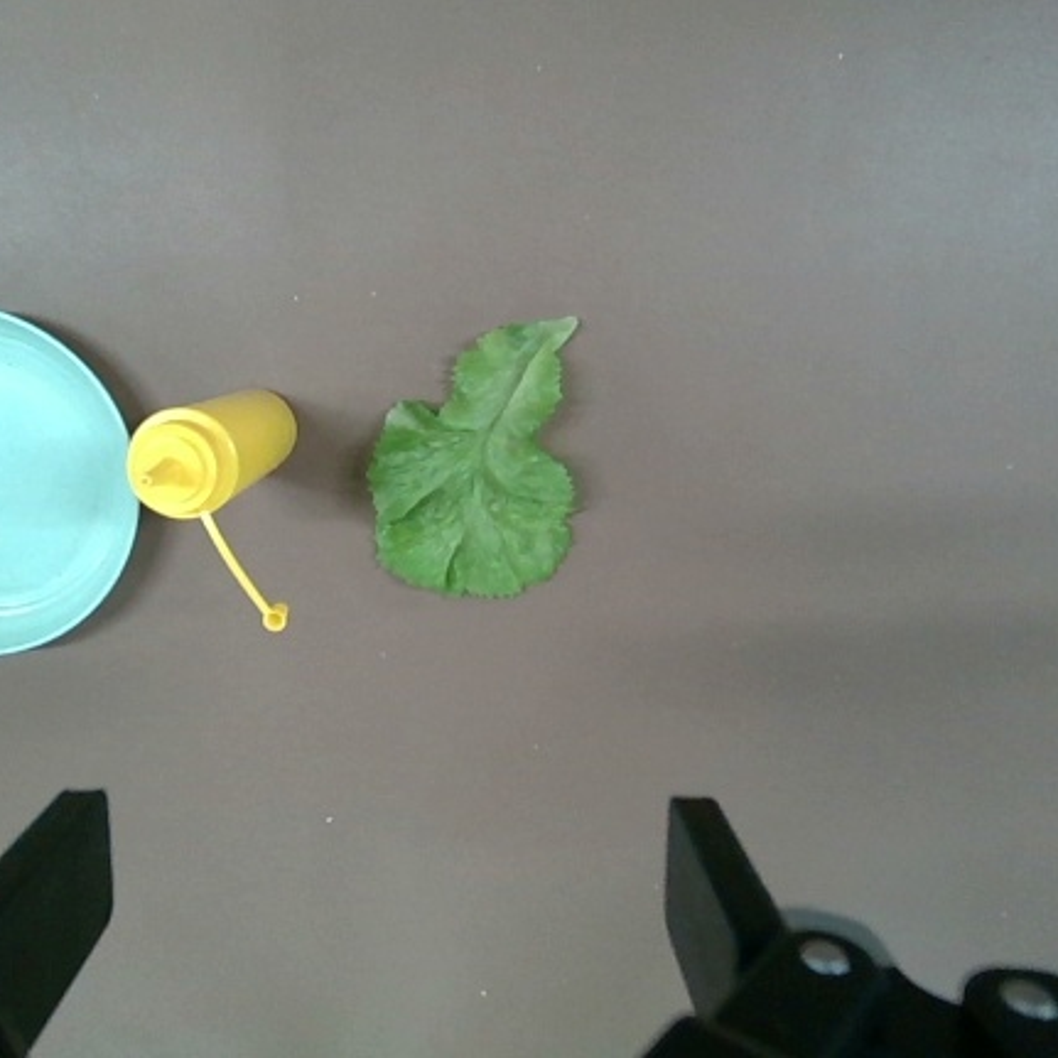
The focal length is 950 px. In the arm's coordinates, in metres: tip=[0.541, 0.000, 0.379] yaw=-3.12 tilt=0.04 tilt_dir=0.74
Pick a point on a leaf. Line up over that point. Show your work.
Leaf: at (472, 504)
Where the gripper would land: (454, 485)
Error right in the picture: about 0.011 m
Error up in the picture: about -0.011 m
Picture right, in the arm's axes = (cos(yaw), sin(yaw)) = (cos(-3.12), sin(-3.12)) = (-1.000, -0.022)
Picture up, in the arm's axes = (-sin(yaw), cos(yaw)) = (0.022, -1.000)
Move = error right * picture right + error up * picture up = 0.011 * (-1.000, -0.022) + (-0.011) * (0.022, -1.000) = (-0.011, 0.011) m
Goal = tip + move = (0.541, 0.000) + (-0.011, 0.011) = (0.530, 0.011) m
Length of the move = sqrt((-0.011)^2 + 0.011^2) = 0.016 m
Lined up already (within 0.02 m)? 0.016 < 0.02, so yes
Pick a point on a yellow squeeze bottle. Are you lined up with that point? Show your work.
Yellow squeeze bottle: at (200, 455)
Where the gripper would land: (454, 485)
Error right in the picture: about -0.099 m
Error up in the picture: about 0.036 m
Picture right, in the arm's axes = (cos(yaw), sin(yaw)) = (cos(-3.12), sin(-3.12)) = (-1.000, -0.022)
Picture up, in the arm's axes = (-sin(yaw), cos(yaw)) = (0.022, -1.000)
Move = error right * picture right + error up * picture up = -0.099 * (-1.000, -0.022) + 0.036 * (0.022, -1.000) = (0.100, -0.034) m
Goal = tip + move = (0.541, 0.000) + (0.100, -0.034) = (0.641, -0.034) m
Length of the move = sqrt(0.100^2 + (-0.034)^2) = 0.106 m
Lined up (within 0.02 m)? 0.106 >= 0.02, so no
